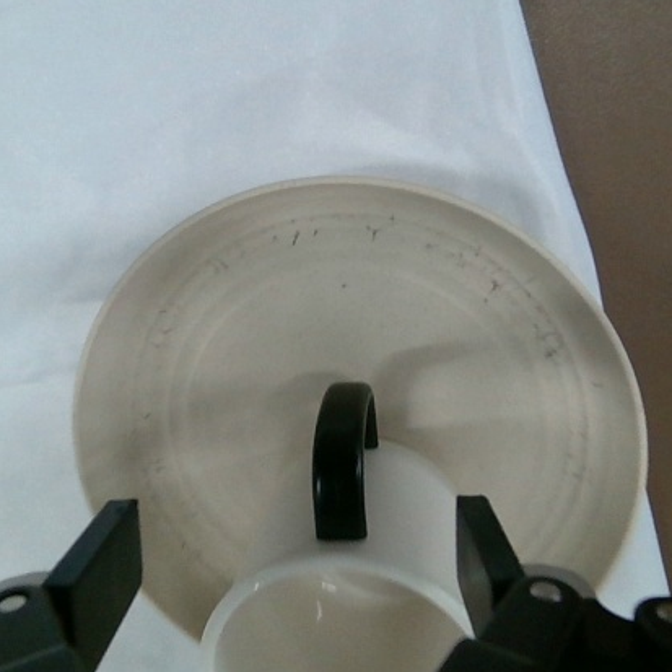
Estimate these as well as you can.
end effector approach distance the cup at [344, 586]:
8.7 centimetres
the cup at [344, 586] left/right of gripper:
right
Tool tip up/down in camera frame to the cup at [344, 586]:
down
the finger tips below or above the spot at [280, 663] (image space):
above
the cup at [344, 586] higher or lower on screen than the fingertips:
lower
